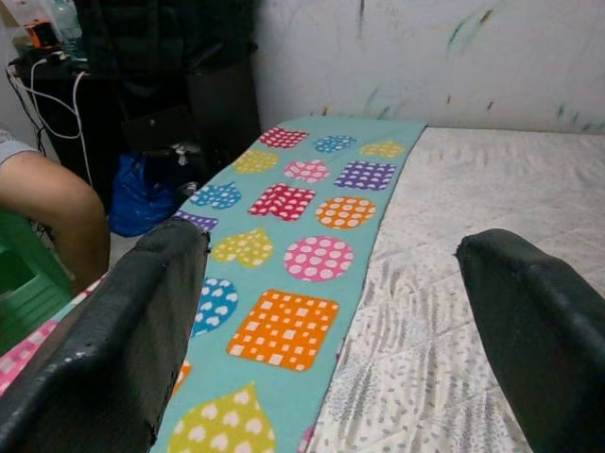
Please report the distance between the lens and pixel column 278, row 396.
~49.2 centimetres.
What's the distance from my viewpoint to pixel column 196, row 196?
~94.8 centimetres.
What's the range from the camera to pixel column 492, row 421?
~44.0 centimetres.
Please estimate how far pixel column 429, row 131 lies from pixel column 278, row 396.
~95.0 centimetres.
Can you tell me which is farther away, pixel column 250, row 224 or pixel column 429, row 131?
Pixel column 429, row 131.
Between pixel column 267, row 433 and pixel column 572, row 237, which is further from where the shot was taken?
Pixel column 572, row 237.
